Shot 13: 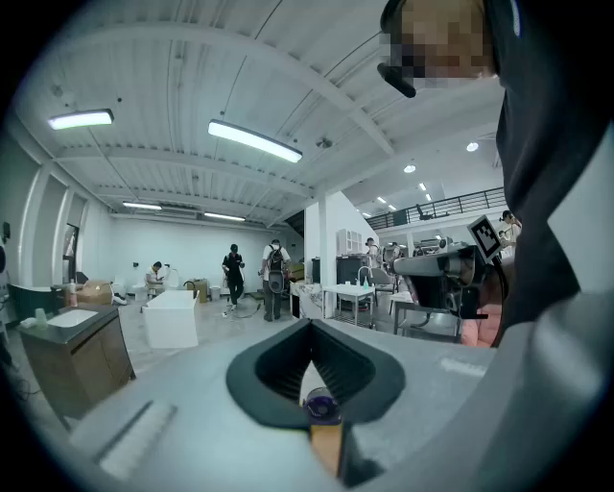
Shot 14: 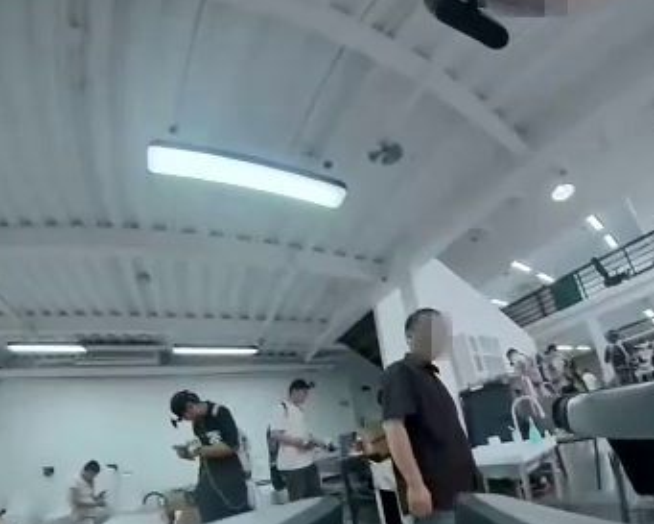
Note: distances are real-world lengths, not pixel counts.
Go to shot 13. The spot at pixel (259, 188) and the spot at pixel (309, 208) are 1.27 m apart.
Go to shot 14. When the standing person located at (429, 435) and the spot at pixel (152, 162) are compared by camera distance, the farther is the spot at pixel (152, 162).
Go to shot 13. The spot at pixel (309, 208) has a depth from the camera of 3.55 m.
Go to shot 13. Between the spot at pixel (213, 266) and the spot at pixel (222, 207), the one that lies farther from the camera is the spot at pixel (213, 266).
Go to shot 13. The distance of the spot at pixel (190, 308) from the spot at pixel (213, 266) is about 3.09 m.
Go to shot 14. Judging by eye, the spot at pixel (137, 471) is 3.27 m from the camera.
